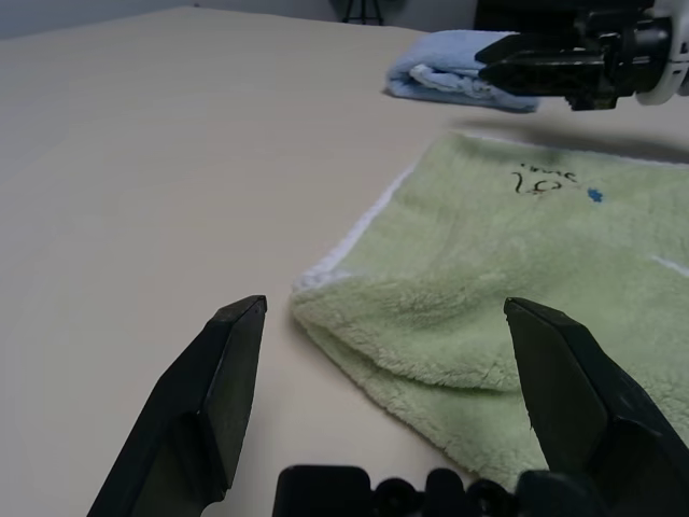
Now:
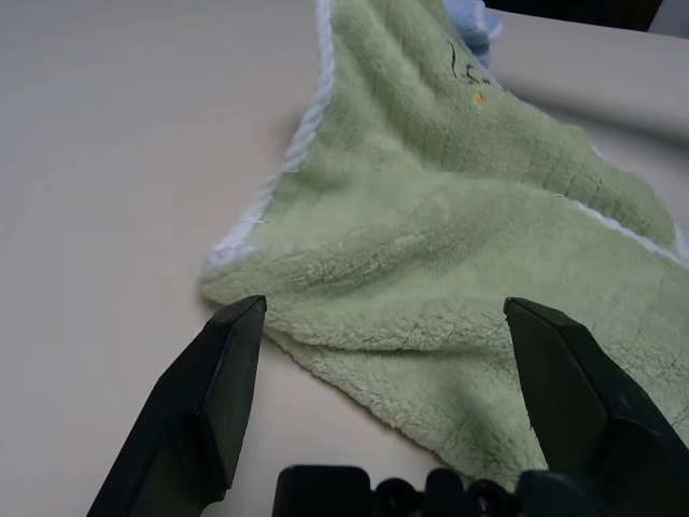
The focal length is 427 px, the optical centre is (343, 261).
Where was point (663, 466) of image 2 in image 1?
on the gripper
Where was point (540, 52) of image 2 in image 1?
hidden
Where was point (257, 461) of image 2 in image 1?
hidden
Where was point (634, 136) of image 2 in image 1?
out of view
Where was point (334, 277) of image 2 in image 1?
[424, 306]
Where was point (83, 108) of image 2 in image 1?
[157, 136]
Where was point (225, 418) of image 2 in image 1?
on the gripper
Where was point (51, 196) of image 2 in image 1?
[131, 222]
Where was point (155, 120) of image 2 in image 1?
[224, 147]
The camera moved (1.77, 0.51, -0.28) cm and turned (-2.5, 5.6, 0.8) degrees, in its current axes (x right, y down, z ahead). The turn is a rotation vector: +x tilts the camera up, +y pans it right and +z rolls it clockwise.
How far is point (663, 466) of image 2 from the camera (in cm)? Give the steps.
In image 1: it moves with the camera, so can't triangulate
Depth by eye ≈ 6.6 cm
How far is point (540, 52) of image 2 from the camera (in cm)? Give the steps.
In image 1: hidden, so can't triangulate
Depth by eye ≈ 52.7 cm
